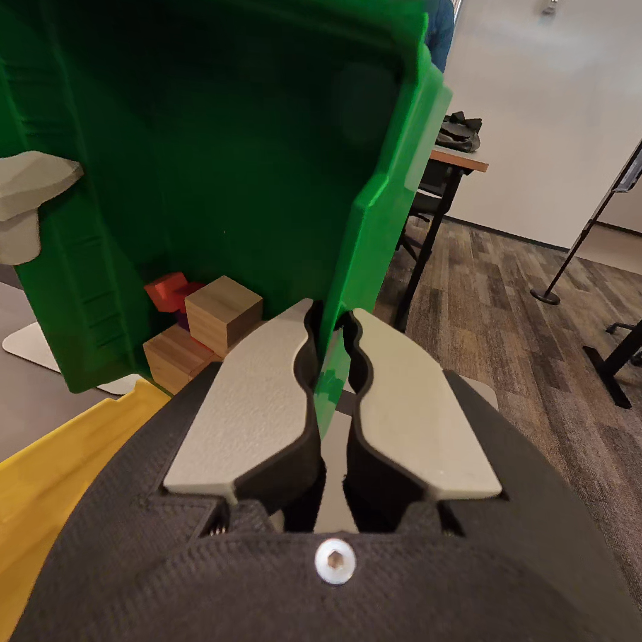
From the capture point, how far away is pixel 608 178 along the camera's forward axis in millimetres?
3589

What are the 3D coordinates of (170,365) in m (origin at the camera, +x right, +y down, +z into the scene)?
(-0.105, 0.033, 0.239)

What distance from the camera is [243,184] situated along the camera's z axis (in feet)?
0.683

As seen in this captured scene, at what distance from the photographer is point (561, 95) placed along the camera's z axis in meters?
3.374

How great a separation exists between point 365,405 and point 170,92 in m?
0.224

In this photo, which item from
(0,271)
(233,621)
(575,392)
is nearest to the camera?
(233,621)

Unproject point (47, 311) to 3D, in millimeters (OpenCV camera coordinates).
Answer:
(-176, -5, 224)

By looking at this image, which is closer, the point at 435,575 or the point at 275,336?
the point at 435,575

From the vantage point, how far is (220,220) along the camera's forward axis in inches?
9.07

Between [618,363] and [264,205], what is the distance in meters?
2.455

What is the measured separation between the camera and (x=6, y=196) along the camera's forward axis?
0.172 meters

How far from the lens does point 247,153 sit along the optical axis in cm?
19.7

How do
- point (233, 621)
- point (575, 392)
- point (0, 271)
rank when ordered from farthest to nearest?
1. point (575, 392)
2. point (0, 271)
3. point (233, 621)

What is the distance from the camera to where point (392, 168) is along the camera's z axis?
10.0 centimetres

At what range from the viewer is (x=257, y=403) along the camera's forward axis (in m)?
0.081

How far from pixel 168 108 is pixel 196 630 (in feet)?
0.825

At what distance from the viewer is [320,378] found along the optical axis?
0.134m

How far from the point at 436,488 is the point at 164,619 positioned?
0.153ft

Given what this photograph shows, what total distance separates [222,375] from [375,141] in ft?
0.422

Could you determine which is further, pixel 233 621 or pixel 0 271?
pixel 0 271

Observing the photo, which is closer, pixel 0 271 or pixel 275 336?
pixel 275 336

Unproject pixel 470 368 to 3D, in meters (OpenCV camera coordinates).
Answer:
(0.829, 0.271, 1.792)

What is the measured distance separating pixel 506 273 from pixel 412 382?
3567 millimetres
